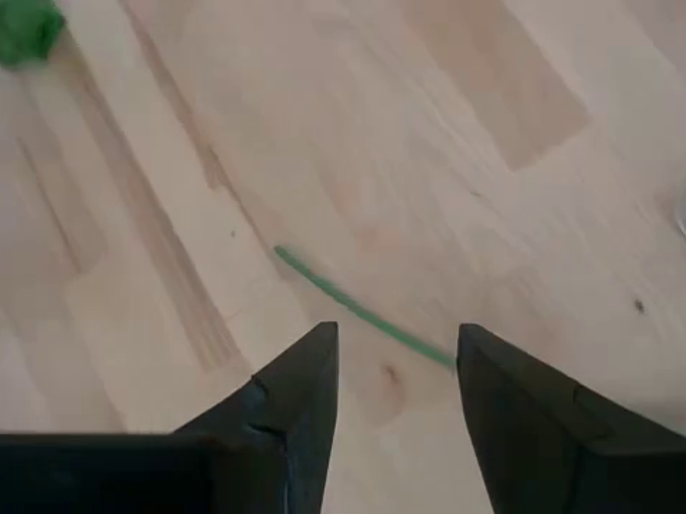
the lone stem at column 363, row 309 depth value (cm) ... 26.1
distance between the lone stem at column 363, row 309 and the spot at column 277, row 361 (cm) ... 18.1
the spot at column 245, row 177 behind the spot at column 277, row 361 (depth) (cm) ... 20.3
